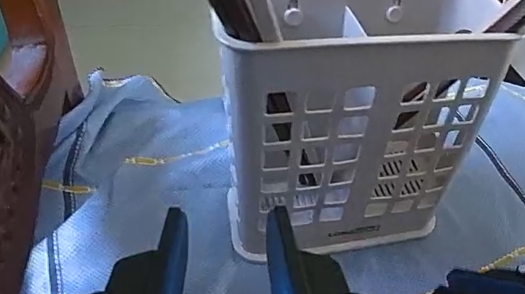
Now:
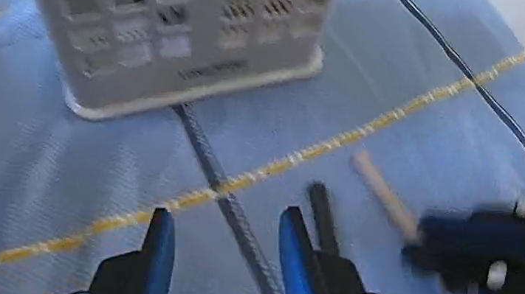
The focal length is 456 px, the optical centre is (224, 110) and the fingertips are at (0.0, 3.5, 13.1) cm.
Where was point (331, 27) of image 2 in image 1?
[446, 199]
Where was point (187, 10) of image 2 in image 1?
[347, 191]
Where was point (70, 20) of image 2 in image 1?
[263, 193]
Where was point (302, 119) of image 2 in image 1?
[417, 271]
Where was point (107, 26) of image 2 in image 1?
[289, 199]
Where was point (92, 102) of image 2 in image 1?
[257, 249]
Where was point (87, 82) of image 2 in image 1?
[259, 234]
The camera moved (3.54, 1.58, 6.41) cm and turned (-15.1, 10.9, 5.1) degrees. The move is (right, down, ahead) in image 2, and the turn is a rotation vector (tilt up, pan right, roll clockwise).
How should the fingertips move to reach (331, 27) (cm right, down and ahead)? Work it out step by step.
Same point in image 1: (446, 199)
Lens distortion: too large to triangulate
Estimated depth ≈ 25.8 cm
Right of the camera ≈ 6.3 cm
Down from the camera ≈ -4.8 cm
Offset = (right, down, depth) - fingertips = (6.3, -4.8, 25.8) - (0.0, 3.5, 13.1) = (6.3, -8.3, 12.7) cm
Between the fingers? no
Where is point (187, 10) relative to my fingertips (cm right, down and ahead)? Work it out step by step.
Same point in image 1: (347, 191)
Lens distortion: too large to triangulate
Estimated depth ≈ 17.9 cm
Right of the camera = (x - centre x) · depth / focal length = (187 - 224) · 17.9 / 456 = -1.5 cm
Down from the camera = (y - centre y) · depth / focal length = (10 - 110) · 17.9 / 456 = -3.9 cm
Offset = (right, down, depth) - fingertips = (-1.5, -3.9, 17.9) - (0.0, 3.5, 13.1) = (-1.5, -7.4, 4.8) cm
Between the fingers? no
